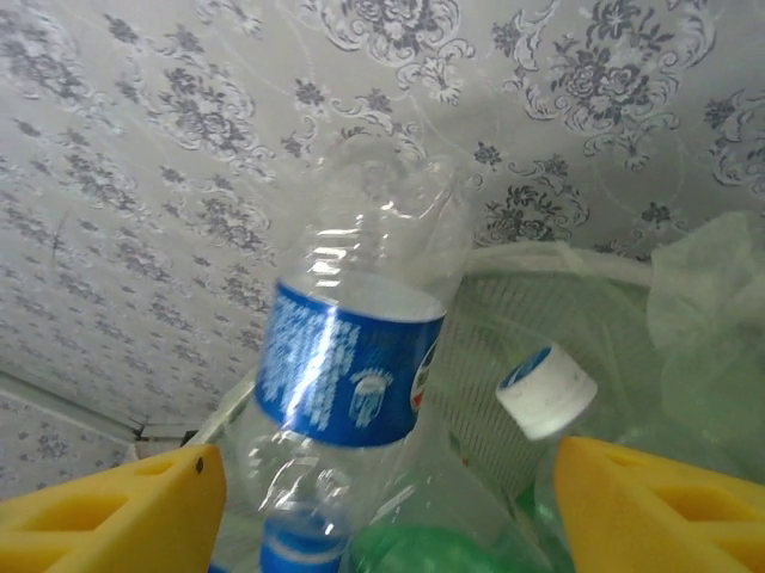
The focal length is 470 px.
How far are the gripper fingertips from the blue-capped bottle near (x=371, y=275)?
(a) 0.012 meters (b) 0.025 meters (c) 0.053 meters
c
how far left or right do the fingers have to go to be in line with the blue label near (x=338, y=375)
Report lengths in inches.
0.5 inches to the left
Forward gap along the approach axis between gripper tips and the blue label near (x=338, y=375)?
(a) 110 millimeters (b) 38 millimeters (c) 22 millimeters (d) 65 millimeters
b
